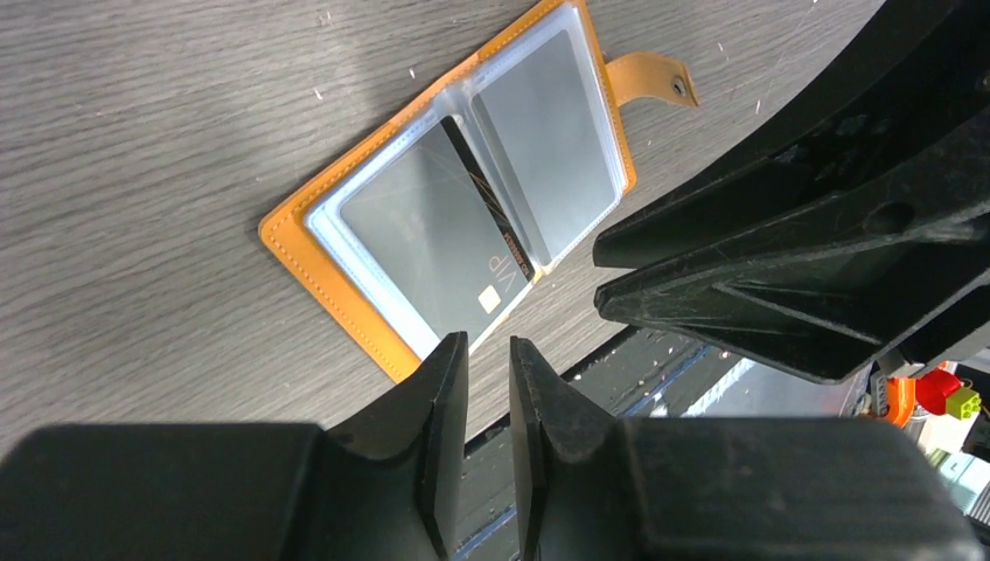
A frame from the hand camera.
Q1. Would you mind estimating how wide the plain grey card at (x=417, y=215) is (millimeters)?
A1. 49 mm

